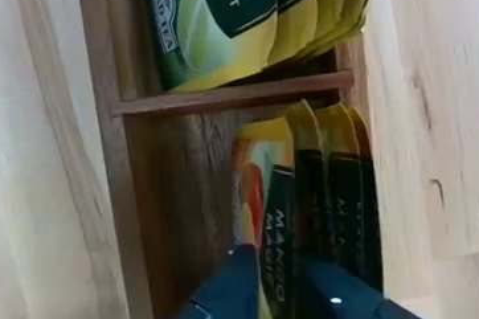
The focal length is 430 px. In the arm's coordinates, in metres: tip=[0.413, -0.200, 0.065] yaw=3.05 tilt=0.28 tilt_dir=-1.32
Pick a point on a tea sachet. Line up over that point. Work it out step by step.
Tea sachet: at (275, 230)
Going straight down, the gripper lands at: (281, 267)
Error right in the picture ≈ -0.001 m
Error up in the picture ≈ 0.011 m
Picture right, in the arm's axes = (cos(yaw), sin(yaw)) = (cos(3.05), sin(3.05)) = (-0.996, 0.091)
Picture up, in the arm's axes = (-sin(yaw), cos(yaw)) = (-0.091, -0.996)
Move = error right × picture right + error up × picture up = -0.001 × (-0.996, 0.091) + 0.011 × (-0.091, -0.996) = (0.000, -0.011) m
Goal = tip + move = (0.413, -0.200) + (0.000, -0.011) = (0.413, -0.211) m
Distance to move = √(0.000² + (-0.011)²) = 0.011 m
Lined up before the move (within 0.02 m)? 0.011 < 0.02, so yes
